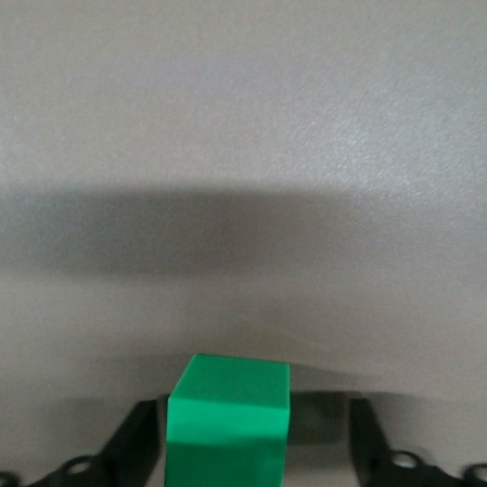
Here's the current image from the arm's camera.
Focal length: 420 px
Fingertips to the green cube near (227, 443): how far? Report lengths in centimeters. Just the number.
4
